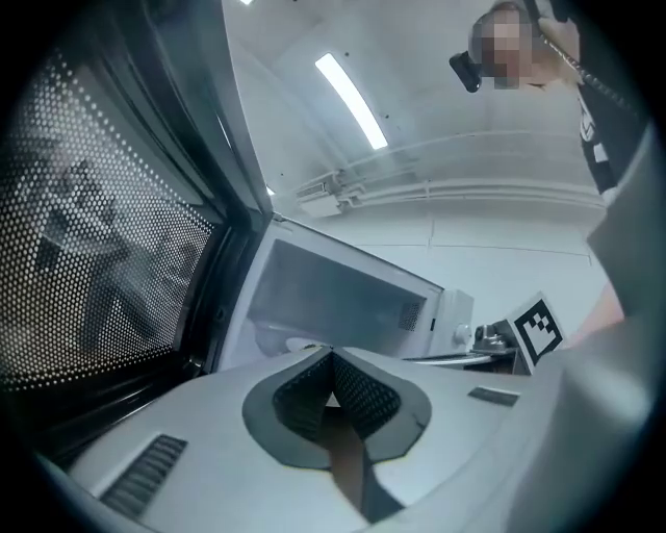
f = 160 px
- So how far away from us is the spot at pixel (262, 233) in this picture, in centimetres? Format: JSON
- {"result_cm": 17.6}
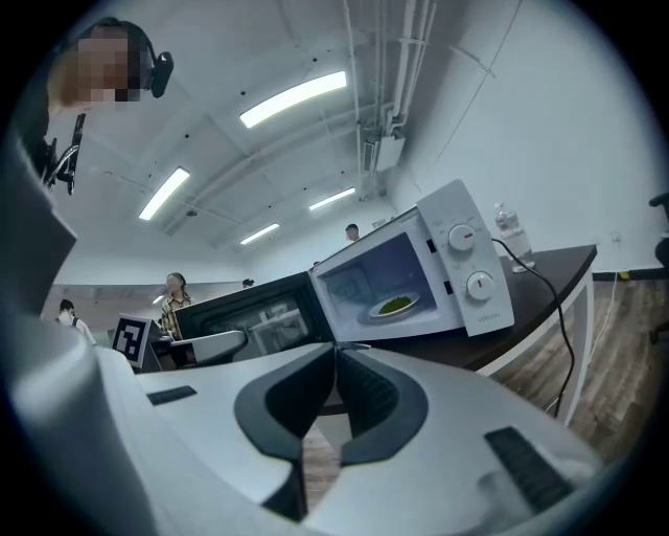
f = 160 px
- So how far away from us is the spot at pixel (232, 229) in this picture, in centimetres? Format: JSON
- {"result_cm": 410.0}
